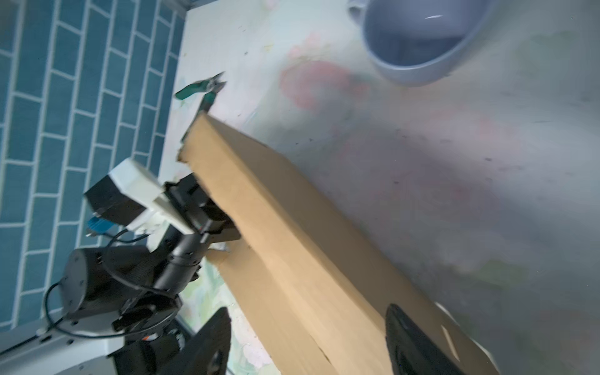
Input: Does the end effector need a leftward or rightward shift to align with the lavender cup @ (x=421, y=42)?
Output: right
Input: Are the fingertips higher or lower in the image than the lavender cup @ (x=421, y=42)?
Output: lower
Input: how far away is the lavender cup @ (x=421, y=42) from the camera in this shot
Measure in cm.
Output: 26.9 centimetres
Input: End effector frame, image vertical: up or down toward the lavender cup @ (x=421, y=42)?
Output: up
